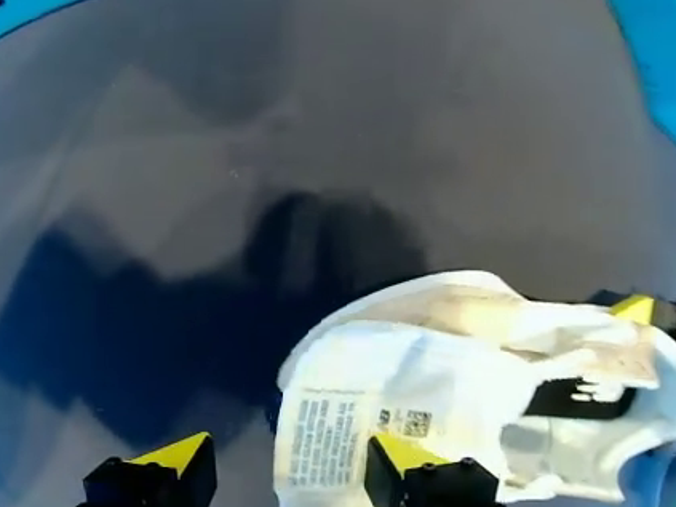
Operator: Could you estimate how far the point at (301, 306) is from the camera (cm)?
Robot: 18.4 cm.
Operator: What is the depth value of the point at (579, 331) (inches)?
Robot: Roughly 7.3 in.
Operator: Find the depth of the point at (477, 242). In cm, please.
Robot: 20.1 cm from the camera.
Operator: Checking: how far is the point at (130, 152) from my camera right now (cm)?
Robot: Looks like 16.8 cm.
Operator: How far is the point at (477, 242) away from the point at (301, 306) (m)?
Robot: Roughly 0.116 m in a straight line.
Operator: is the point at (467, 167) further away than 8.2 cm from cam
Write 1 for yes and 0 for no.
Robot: 1
